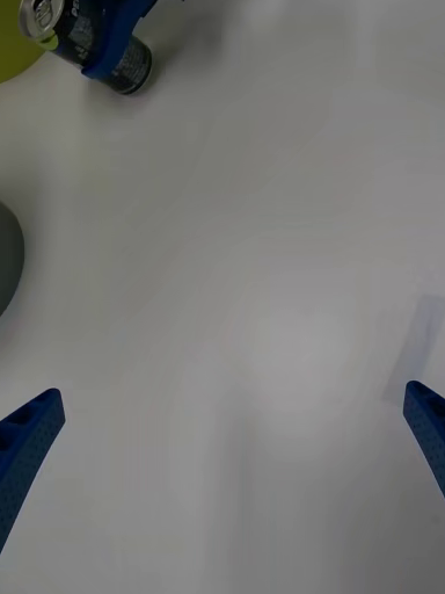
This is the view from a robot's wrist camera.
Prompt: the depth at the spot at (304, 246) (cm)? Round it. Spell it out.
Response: Thirty-five centimetres.

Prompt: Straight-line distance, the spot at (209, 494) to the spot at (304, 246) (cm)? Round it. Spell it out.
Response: Nineteen centimetres.

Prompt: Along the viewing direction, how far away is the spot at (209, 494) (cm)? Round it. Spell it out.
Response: Thirty-two centimetres.

